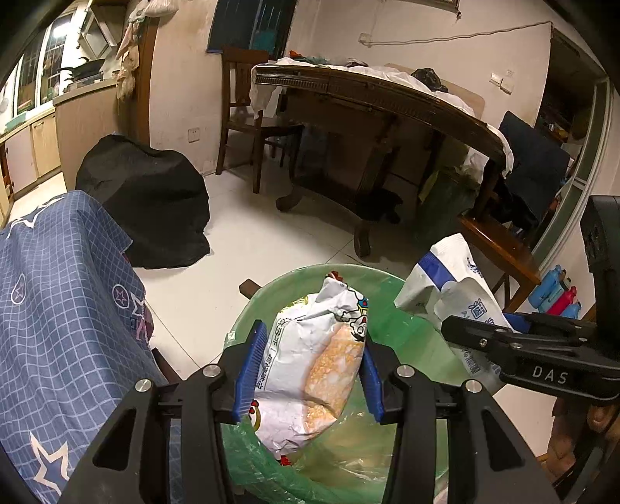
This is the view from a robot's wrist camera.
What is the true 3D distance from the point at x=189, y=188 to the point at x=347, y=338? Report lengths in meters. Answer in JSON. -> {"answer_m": 1.214}
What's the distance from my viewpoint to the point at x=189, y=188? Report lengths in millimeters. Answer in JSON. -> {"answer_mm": 1048}
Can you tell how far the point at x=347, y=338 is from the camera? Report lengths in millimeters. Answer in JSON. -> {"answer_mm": 95}
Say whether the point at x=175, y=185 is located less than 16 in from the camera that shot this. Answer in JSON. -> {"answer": false}
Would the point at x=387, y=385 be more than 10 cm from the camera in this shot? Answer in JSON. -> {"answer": false}
